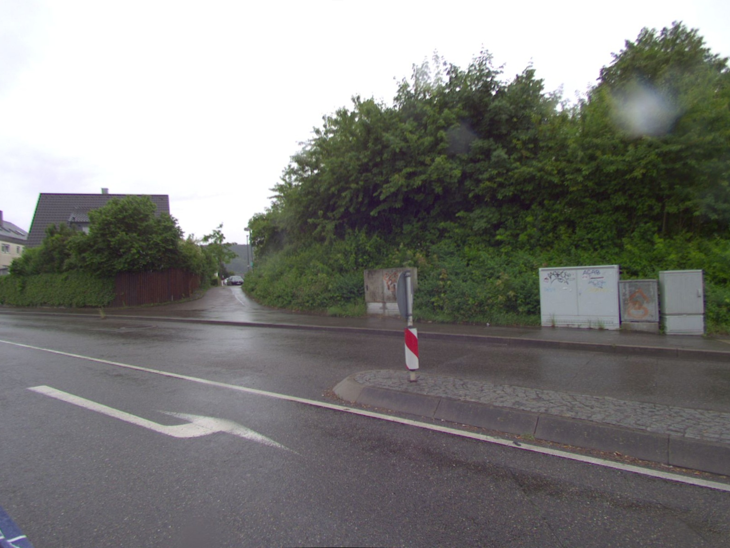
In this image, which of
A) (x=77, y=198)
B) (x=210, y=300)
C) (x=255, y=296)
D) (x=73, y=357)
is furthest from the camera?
(x=77, y=198)

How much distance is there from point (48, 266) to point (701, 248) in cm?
2886

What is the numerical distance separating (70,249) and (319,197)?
1320 centimetres

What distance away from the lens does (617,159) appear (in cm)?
1376

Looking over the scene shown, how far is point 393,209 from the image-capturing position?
19.0 meters

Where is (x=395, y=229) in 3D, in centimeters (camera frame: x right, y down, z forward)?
(118, -172, 1794)

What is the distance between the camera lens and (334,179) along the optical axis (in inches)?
691

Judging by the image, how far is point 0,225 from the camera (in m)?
61.3

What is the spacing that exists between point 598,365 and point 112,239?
69.7ft

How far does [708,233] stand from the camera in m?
14.9

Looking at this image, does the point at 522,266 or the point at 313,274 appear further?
the point at 313,274

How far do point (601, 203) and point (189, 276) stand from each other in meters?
20.7

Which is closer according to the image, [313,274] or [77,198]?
[313,274]

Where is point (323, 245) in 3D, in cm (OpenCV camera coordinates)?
(-195, -127, 2116)

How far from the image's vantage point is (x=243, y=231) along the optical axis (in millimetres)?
28607

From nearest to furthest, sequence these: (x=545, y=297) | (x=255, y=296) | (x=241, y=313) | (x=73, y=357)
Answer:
(x=73, y=357) → (x=545, y=297) → (x=241, y=313) → (x=255, y=296)

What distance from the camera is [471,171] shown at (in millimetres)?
15928

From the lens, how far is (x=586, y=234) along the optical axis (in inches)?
576

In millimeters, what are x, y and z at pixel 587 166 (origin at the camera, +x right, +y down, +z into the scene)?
(6630, -3101, 13967)

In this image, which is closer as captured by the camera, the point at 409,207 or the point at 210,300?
the point at 409,207

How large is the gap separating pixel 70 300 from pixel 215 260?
73.0ft

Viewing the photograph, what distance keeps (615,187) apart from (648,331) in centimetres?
501

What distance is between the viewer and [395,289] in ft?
49.7
